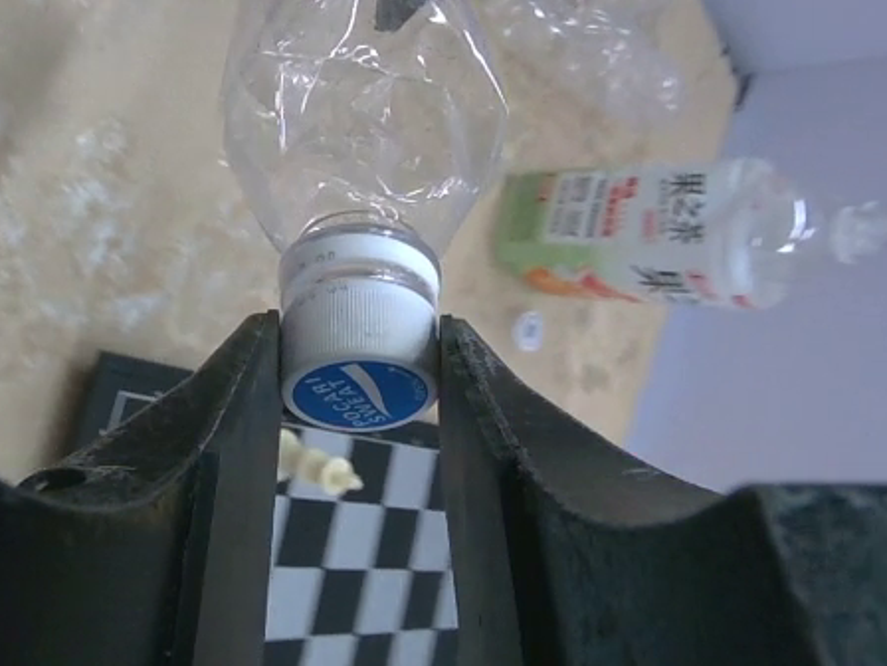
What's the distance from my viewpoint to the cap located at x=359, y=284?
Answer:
13.9 cm
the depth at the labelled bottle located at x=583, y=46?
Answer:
53.9 cm
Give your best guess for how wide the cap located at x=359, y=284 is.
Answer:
2.8 cm
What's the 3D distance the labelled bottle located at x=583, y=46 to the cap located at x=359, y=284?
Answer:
45.0 cm
